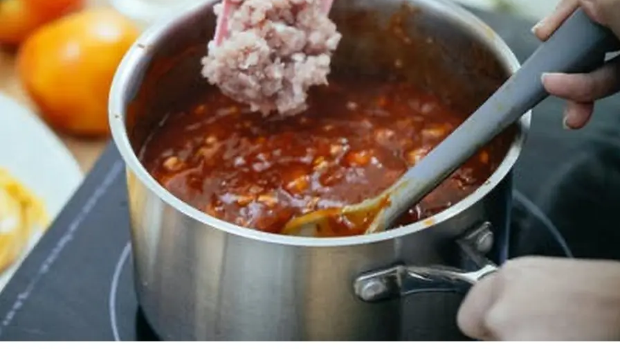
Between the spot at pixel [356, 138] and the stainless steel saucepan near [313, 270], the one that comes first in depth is the stainless steel saucepan near [313, 270].
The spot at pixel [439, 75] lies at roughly 80 centimeters from the camera.
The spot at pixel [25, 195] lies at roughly 82 centimeters from the camera.
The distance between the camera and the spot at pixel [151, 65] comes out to 74 centimeters.
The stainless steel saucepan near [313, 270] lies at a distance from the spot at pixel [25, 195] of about 24 centimeters.
